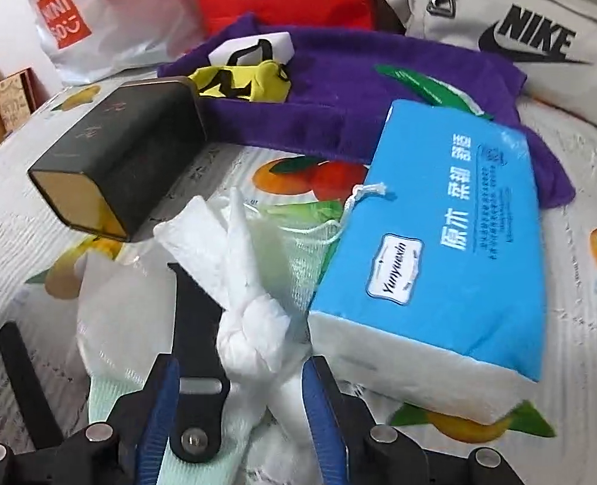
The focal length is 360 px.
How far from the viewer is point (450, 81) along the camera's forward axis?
0.329m

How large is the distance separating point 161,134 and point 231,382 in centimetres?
17.2

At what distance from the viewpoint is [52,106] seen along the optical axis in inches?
16.80

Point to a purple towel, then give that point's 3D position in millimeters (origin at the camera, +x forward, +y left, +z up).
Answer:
[349, 96], at (314, -51, 135)

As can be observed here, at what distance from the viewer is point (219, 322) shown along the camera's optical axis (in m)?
0.151

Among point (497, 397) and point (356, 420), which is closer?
point (356, 420)

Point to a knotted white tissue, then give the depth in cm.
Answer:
(252, 331), 13.0 cm

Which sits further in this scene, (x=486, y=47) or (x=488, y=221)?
(x=486, y=47)

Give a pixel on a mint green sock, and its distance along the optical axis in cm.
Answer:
(186, 484), 11.3 cm

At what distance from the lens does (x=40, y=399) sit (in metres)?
0.145

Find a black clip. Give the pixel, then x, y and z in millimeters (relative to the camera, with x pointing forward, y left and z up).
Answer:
[197, 377], at (135, 40, -55)

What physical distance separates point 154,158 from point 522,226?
0.217 m

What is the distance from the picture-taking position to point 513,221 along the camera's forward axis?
13.2cm

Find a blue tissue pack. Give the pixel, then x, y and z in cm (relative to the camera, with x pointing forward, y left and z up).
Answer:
[449,249], at (12.5, -5.6, -0.2)

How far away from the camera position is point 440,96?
0.951 ft

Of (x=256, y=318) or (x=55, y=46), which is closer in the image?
(x=256, y=318)

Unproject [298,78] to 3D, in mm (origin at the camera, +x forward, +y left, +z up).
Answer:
(345, -5, 168)

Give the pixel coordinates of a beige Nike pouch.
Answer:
(519,27)

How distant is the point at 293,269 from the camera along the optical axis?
15.6 cm

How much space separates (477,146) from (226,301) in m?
0.143

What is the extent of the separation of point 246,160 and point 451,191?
0.166 m

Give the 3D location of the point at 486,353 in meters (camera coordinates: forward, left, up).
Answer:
(0.101, -0.062, -0.034)

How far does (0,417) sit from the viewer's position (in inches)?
5.38
